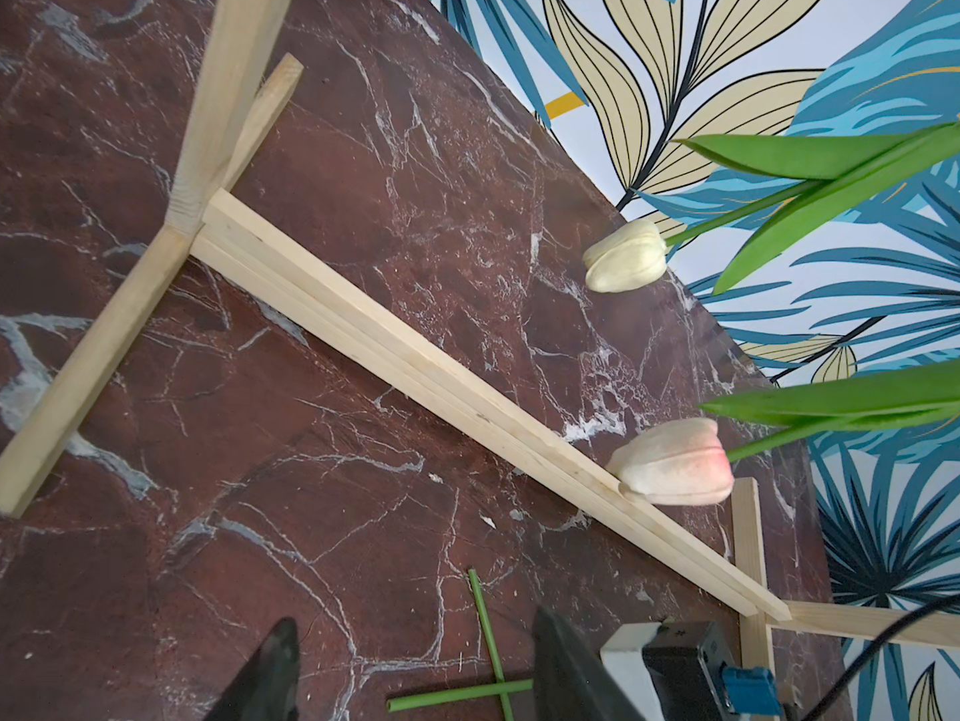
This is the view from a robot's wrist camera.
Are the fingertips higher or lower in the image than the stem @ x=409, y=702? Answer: The fingertips are higher in the image.
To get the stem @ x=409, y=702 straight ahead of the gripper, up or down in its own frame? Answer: For pointing at the stem @ x=409, y=702, the required vertical shift in the end effector's frame is down.
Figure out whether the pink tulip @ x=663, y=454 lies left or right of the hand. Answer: Compared with the jaws, the pink tulip @ x=663, y=454 is off to the right.
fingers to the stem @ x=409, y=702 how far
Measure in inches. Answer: The straight-line distance between the gripper tips and the stem @ x=409, y=702 is 7.2 inches.
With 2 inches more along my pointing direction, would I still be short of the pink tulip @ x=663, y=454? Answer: Yes.
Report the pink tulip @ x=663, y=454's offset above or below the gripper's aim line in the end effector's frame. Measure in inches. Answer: The TCP, moving up or down in gripper coordinates to center on the pink tulip @ x=663, y=454, needs to go 2.0 inches down.
